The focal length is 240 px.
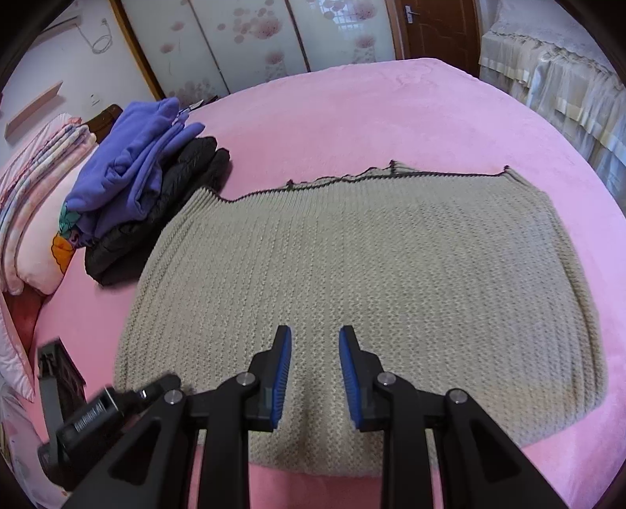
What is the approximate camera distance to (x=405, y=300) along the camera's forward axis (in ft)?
0.627

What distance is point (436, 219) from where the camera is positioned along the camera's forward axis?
234 mm

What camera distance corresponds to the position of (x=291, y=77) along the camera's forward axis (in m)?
1.016

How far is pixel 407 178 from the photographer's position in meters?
0.279

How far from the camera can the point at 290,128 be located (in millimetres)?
506

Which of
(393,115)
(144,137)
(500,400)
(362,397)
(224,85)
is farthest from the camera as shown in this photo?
(224,85)

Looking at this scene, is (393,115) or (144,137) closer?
(144,137)

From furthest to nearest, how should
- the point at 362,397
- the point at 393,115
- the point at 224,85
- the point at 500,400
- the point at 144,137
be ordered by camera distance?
the point at 224,85 > the point at 393,115 > the point at 144,137 > the point at 500,400 > the point at 362,397

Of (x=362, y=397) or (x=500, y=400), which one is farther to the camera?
(x=500, y=400)

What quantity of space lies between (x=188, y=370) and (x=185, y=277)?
114 mm

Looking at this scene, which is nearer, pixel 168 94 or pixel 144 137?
pixel 144 137

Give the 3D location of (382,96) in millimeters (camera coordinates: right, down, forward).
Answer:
(183, -429, 531)

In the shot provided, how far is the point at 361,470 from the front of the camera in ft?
0.385

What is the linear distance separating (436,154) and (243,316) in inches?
13.67

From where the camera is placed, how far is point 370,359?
0.087 m

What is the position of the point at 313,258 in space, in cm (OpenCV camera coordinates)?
(0.1, 0.4, 24.0)

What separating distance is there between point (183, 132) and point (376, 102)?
45.3 cm

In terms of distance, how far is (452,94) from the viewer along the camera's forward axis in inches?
18.62

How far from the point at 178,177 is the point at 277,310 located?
27.1 cm

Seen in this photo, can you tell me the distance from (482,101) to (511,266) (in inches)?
21.55

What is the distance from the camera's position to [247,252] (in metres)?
0.266

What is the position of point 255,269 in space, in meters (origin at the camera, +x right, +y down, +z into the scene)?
(-0.061, 0.016, 0.250)

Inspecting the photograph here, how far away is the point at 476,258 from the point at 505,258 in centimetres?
3.4
